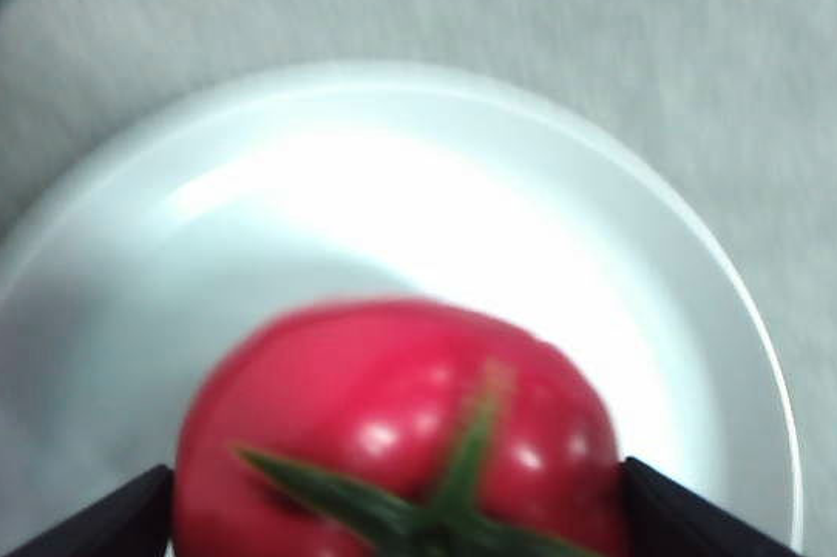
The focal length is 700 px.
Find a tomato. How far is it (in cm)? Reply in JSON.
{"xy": [323, 546], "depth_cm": 9.8}
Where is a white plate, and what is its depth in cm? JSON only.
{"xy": [275, 192], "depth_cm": 17.5}
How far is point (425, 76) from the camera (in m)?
0.18
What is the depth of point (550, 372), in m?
0.13
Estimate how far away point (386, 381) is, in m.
0.11
